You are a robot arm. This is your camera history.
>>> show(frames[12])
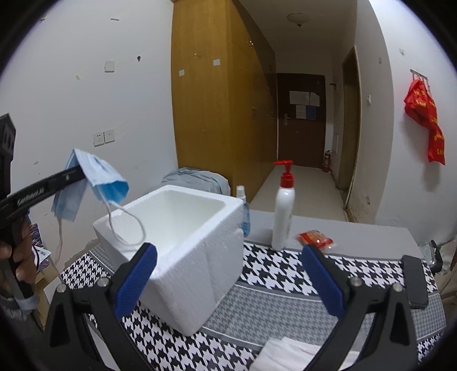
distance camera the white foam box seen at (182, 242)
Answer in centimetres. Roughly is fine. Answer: 18
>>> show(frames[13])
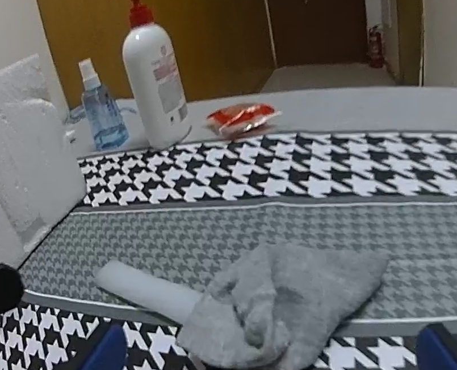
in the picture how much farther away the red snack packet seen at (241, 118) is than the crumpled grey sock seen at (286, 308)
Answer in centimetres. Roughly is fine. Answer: 23
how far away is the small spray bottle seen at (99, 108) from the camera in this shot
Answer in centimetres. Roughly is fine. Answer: 44
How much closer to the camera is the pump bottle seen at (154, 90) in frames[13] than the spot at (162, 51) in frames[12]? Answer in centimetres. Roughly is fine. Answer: 75
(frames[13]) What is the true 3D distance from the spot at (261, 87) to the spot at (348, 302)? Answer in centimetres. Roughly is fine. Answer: 320
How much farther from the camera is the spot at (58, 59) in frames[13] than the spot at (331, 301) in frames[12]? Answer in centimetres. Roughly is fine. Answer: 147
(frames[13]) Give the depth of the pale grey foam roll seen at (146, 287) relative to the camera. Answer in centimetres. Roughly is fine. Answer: 20
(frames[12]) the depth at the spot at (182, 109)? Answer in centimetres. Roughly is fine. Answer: 143
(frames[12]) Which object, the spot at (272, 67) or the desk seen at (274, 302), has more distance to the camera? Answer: spot at (272, 67)
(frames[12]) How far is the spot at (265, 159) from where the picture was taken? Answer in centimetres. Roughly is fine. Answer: 269
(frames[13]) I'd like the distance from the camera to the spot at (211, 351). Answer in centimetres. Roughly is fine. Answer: 13
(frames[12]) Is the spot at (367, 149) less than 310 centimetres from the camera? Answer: Yep
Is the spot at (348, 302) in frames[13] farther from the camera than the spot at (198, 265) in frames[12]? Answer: Nope
